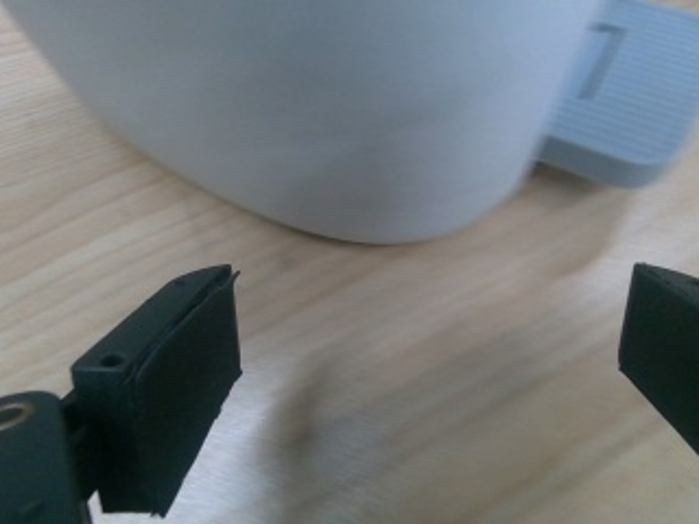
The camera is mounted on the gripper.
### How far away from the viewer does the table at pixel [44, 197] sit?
16.6 cm

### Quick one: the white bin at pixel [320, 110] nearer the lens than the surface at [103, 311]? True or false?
true

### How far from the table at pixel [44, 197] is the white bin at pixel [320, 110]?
11.5 cm

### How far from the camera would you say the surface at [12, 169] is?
17.2 cm

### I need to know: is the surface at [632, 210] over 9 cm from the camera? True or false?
true

